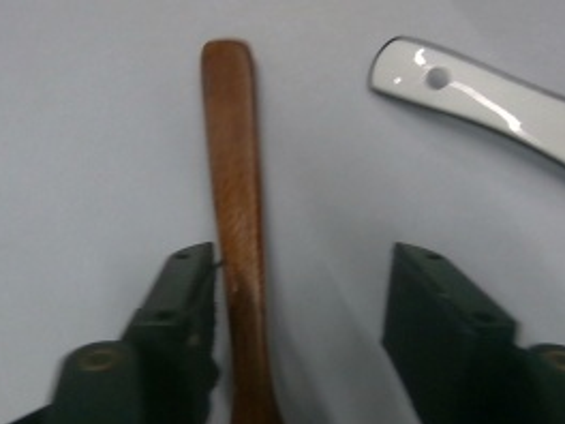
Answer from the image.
Input: If the arm was aimed at the white spoon handle at pixel [424, 76] but stopped at the thin brown wooden utensil handle at pixel [227, 67], on which side of its target did it miss, right or left? Format: JSON
Output: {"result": "left"}
Input: If the white spoon handle at pixel [424, 76] and the thin brown wooden utensil handle at pixel [227, 67] were accidentally swapped, on which side of the white spoon handle at pixel [424, 76] would the thin brown wooden utensil handle at pixel [227, 67] then be, right or left? Format: JSON
Output: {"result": "right"}
